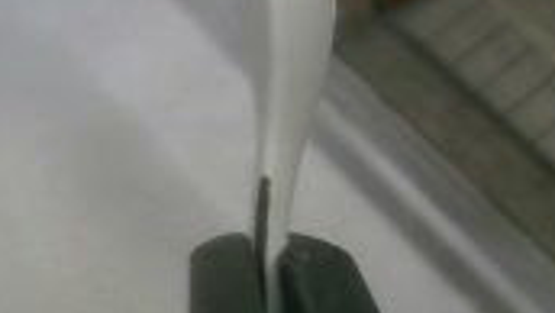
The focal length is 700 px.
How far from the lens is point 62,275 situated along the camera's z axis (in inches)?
6.97

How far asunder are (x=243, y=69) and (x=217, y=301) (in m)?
0.132

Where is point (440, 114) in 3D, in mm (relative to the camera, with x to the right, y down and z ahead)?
(40, -10, 182)

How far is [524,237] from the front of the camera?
0.608 ft

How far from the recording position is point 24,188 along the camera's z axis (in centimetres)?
18.8

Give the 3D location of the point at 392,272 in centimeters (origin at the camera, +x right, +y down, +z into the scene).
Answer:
(2.9, 3.0, 18.1)

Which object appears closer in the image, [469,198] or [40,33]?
[469,198]

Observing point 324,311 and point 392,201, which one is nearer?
point 324,311

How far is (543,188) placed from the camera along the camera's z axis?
0.167m

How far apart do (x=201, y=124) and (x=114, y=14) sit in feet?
0.153

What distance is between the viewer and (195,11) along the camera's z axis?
216 millimetres

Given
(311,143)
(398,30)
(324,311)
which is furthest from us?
(311,143)

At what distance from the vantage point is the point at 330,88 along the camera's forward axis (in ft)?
0.671

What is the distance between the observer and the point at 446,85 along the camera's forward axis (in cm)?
17.3

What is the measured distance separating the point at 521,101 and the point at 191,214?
0.095 meters

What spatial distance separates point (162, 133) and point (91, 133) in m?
0.020

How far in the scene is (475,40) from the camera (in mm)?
212

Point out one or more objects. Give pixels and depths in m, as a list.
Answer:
- white spoon (279, 1): 0.094 m
